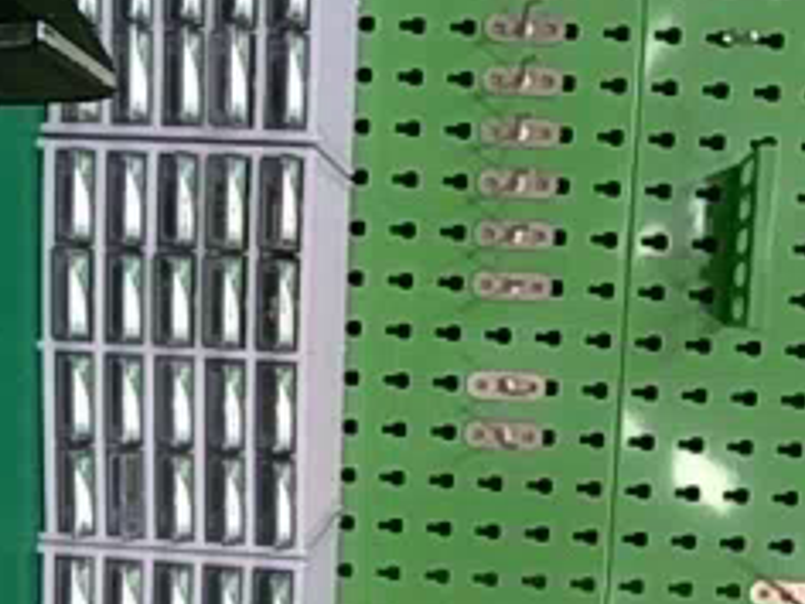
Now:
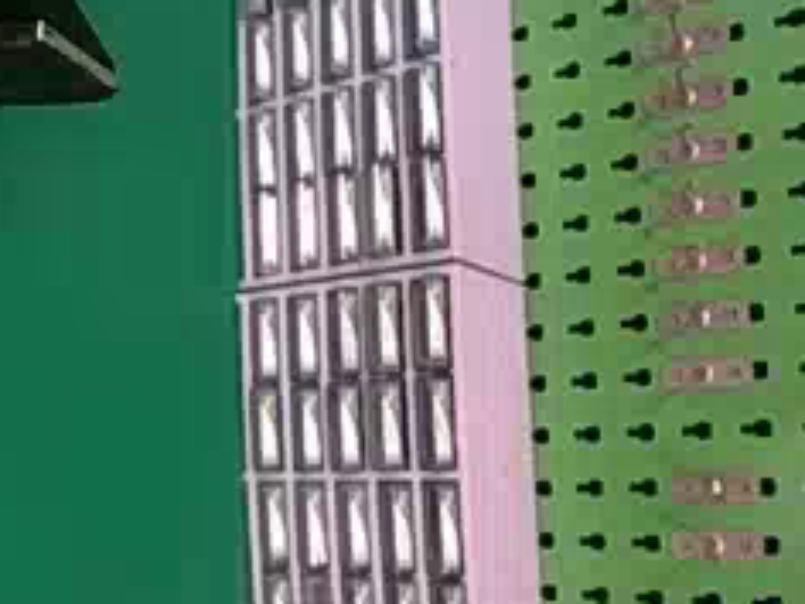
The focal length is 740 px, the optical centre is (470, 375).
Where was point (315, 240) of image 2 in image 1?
[147, 94]
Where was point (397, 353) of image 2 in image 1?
[241, 230]
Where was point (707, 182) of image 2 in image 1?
[533, 113]
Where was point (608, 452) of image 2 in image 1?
[417, 348]
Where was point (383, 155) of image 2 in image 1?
[240, 17]
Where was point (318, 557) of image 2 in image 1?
[131, 433]
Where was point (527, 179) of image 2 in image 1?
[363, 73]
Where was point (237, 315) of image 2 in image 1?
[37, 161]
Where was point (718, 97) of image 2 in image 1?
[551, 35]
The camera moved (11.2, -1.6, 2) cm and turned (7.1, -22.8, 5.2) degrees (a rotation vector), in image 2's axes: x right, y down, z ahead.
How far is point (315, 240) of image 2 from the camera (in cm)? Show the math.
In image 1: (147, 94)
Lens distortion: small
With the camera's turn undone = (147, 94) rotated by (-7.1, 22.8, -5.2) degrees = (448, 229)
Shift in x = 448 - 315 = 133 px
Pixels from centre = 448 - 470 = -22 px
Depth = (focal length * move right - pixels from centre * move ahead) / shift = (740 * 11.2 - (-22) * 2) / 133 = (8288 - (-44)) / 133 = 8332 / 133 = 62.6 cm
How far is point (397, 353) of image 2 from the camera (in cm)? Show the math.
In image 1: (241, 230)
Lens distortion: small
With the camera's turn undone = (241, 230) rotated by (-7.1, 22.8, -5.2) degrees = (536, 336)
Shift in x = 536 - 397 = 139 px
Pixels from centre = 536 - 470 = 66 px
Depth = (focal length * move right - pixels from centre * move ahead) / shift = (740 * 11.2 - 66 * 2) / 139 = (8288 - 132) / 139 = 8156 / 139 = 58.7 cm
